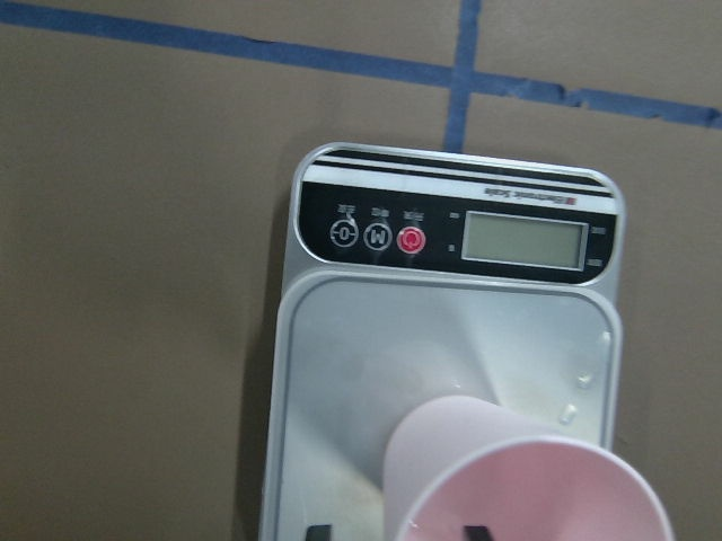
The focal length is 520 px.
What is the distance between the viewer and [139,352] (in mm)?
237

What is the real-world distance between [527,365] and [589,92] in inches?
5.36

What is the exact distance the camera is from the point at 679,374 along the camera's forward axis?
0.26 metres

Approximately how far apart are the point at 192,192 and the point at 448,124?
12.2cm

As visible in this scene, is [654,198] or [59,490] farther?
[654,198]

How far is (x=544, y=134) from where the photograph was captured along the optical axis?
0.824ft

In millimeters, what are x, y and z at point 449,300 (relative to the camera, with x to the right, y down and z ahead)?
(36, 11, 215)

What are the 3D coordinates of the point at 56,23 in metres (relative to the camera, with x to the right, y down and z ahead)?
(-0.134, -0.110, 0.229)

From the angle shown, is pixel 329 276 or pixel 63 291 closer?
pixel 329 276

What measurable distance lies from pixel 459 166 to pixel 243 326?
0.396 feet

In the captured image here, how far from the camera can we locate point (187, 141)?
9.29 inches

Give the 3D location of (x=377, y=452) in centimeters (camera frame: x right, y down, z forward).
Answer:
(0.6, 7.3, 21.5)

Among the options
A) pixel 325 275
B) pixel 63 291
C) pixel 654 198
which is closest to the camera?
pixel 325 275

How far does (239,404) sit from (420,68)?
0.18 m

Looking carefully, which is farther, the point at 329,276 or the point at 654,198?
the point at 654,198

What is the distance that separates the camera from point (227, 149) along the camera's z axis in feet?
0.78

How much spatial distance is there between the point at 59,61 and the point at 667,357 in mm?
317

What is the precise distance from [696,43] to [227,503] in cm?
31.6

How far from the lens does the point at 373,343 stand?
0.21 meters

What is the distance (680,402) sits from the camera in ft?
0.86

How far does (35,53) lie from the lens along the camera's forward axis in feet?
0.75

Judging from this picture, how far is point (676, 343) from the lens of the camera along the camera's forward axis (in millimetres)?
261

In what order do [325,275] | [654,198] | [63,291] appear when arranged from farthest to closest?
[654,198] > [63,291] > [325,275]
